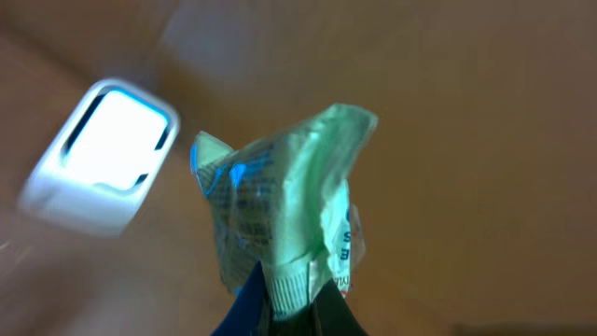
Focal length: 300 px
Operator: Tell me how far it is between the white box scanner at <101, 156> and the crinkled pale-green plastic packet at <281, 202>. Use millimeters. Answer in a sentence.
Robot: The distance of the white box scanner at <101, 156> from the crinkled pale-green plastic packet at <281, 202> is about 264 mm.
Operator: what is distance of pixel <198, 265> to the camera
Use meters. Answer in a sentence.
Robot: Looking through the camera, pixel <198, 265> is about 0.366 m away.
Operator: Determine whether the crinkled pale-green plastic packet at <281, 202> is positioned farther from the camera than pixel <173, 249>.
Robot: no
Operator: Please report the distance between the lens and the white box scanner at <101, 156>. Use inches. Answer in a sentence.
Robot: The white box scanner at <101, 156> is at a depth of 10.7 in.
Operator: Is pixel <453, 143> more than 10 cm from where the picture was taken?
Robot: yes
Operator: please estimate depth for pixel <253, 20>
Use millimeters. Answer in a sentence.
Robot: Measured from the camera, pixel <253, 20> is 272 mm away.
